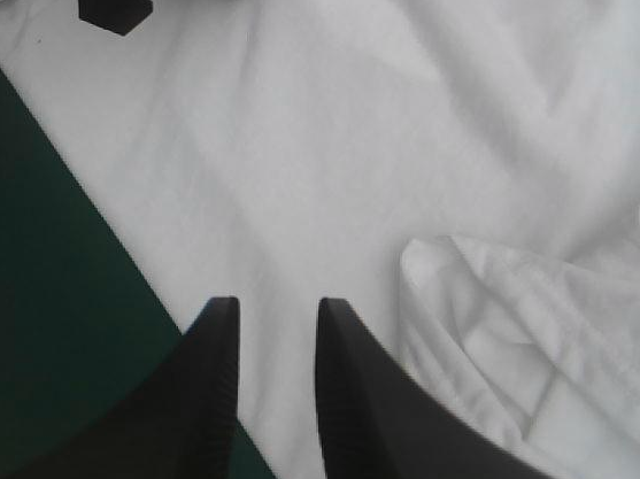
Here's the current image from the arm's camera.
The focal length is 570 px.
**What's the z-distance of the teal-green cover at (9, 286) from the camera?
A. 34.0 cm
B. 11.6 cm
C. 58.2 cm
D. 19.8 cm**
A

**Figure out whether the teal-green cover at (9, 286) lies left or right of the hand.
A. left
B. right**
A

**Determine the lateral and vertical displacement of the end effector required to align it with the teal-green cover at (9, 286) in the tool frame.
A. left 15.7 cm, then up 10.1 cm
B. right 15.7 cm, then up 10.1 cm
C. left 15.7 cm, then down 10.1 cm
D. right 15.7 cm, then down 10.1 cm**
C

